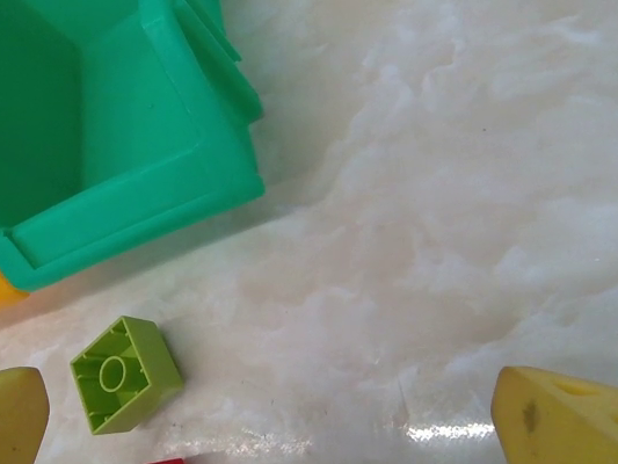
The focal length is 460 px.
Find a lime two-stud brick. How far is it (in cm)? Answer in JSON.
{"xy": [126, 375], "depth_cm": 17.0}
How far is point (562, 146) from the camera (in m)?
0.147
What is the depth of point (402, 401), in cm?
14.4
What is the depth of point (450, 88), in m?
0.172
